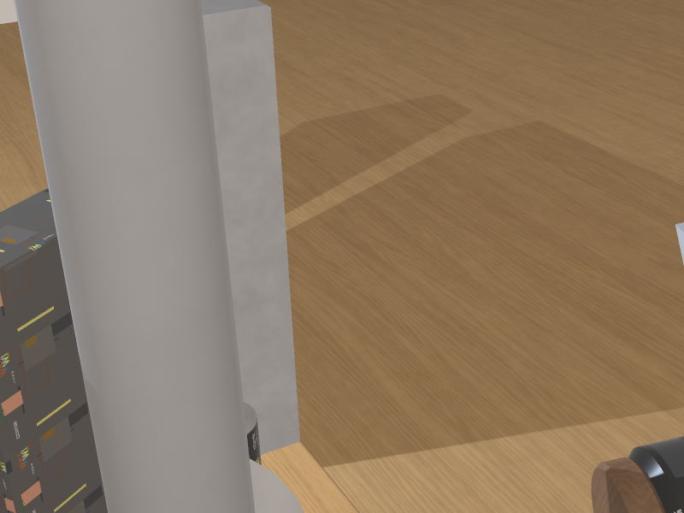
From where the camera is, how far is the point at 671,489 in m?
0.46

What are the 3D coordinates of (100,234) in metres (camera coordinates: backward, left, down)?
(-0.490, 0.110, -0.010)

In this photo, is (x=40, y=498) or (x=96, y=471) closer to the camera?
(x=40, y=498)

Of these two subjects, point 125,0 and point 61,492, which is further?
point 61,492

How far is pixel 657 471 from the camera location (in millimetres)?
465

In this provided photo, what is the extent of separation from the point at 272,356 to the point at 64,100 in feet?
4.49

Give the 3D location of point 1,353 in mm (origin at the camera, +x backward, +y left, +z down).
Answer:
(-599, 190, 54)

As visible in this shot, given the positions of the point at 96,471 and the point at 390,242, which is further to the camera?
the point at 390,242

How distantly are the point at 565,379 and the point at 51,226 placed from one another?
164.1 centimetres

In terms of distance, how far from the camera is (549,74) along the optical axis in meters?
3.90

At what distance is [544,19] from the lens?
4.59m

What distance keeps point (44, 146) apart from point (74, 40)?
0.199 ft

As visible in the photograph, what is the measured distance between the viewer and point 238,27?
1554 millimetres

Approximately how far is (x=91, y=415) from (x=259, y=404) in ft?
4.25

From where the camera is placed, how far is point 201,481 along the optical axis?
0.56 m

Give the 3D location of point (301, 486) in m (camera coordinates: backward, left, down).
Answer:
(-0.885, 0.033, 0.189)

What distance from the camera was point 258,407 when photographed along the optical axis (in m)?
1.84

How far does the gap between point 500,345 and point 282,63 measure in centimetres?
218.6

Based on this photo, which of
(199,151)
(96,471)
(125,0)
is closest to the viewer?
(125,0)

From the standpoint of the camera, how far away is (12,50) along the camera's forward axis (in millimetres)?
4459

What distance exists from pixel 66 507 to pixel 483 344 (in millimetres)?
1651

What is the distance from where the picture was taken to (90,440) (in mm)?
683

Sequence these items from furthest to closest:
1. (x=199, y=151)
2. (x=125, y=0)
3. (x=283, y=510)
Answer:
1. (x=283, y=510)
2. (x=199, y=151)
3. (x=125, y=0)
